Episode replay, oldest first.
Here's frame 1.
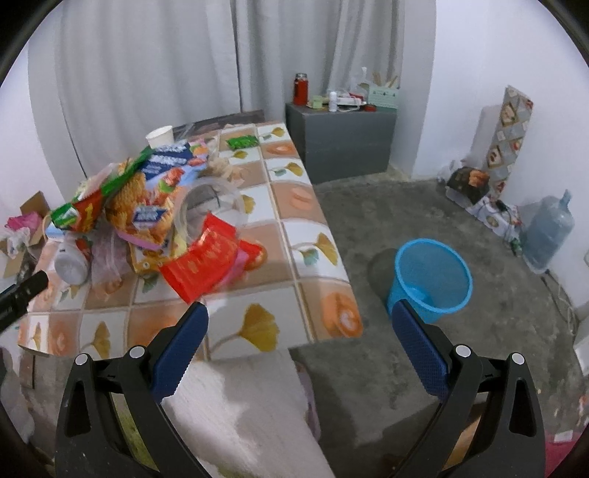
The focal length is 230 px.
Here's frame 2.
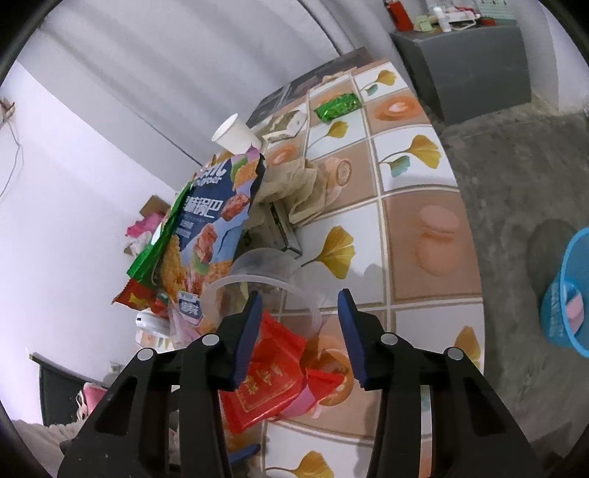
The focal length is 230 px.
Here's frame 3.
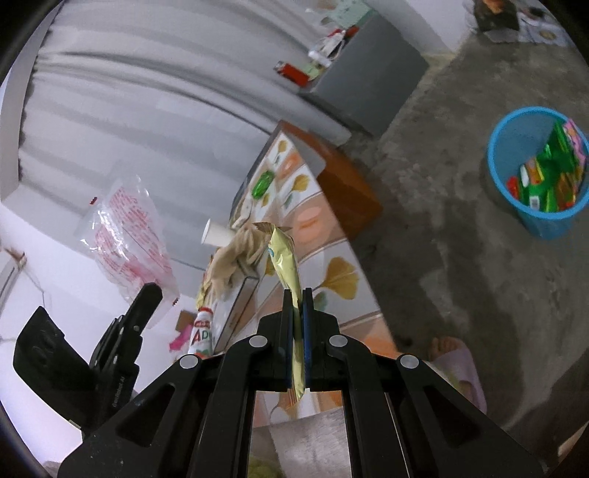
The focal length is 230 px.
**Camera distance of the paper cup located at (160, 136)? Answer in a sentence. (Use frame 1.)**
It's 0.391 m away.

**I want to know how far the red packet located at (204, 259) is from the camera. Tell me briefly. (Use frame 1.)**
About 0.210 m.

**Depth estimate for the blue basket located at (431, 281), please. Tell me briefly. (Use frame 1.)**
0.670 m or so.

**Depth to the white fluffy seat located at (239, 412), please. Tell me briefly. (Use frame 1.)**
0.177 m or so.

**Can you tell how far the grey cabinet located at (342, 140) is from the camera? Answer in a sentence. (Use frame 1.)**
That's 1.050 m.

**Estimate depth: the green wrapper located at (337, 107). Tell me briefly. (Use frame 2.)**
Roughly 0.285 m from the viewpoint.

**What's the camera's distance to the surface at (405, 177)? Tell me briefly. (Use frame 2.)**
Looks like 0.184 m.

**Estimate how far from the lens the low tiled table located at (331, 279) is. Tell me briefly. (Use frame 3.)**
0.226 m from the camera.

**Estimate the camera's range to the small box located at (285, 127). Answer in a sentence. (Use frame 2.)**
The depth is 0.340 m.

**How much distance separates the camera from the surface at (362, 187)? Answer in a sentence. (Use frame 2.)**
I'd estimate 0.208 m.

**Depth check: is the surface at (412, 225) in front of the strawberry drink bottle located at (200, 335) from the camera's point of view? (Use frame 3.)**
no

